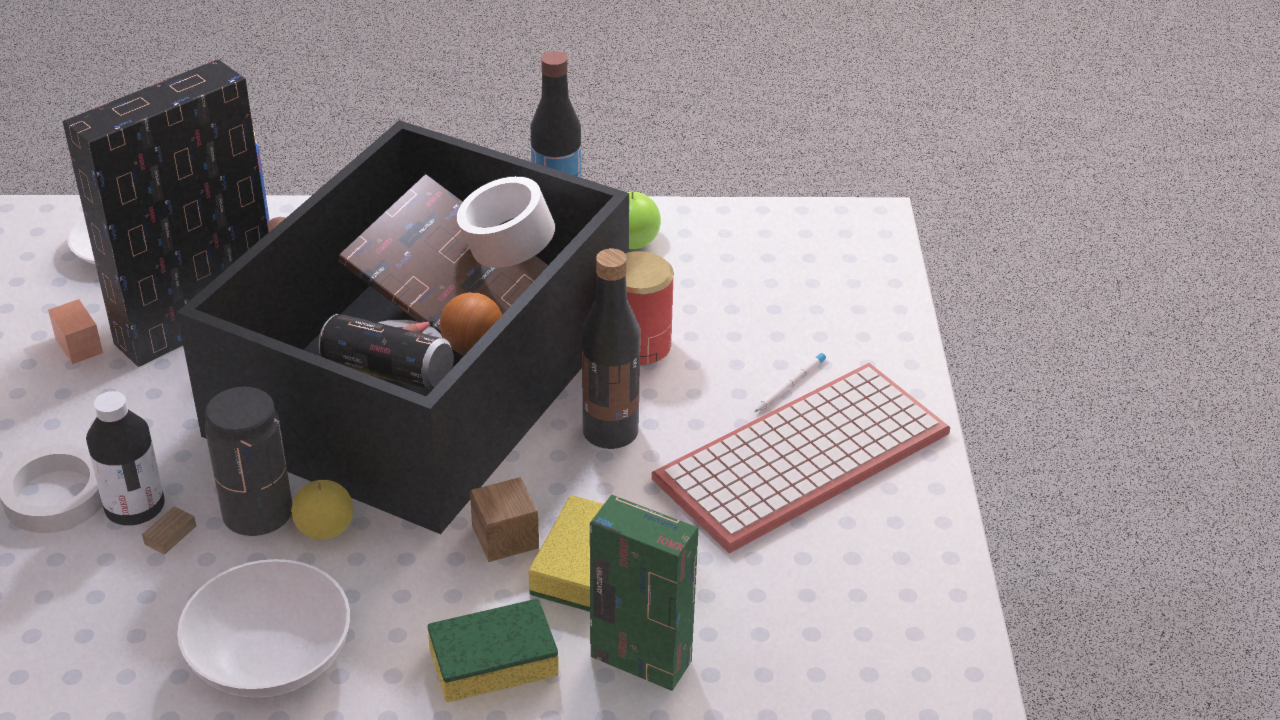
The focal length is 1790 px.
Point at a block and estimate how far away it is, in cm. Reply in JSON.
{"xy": [504, 519], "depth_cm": 173.5}
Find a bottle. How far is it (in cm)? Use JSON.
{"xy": [611, 358], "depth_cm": 180.8}
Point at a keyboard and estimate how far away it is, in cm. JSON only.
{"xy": [798, 456], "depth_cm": 186.0}
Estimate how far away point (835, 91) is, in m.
3.77
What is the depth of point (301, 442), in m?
1.81
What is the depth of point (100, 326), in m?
2.03
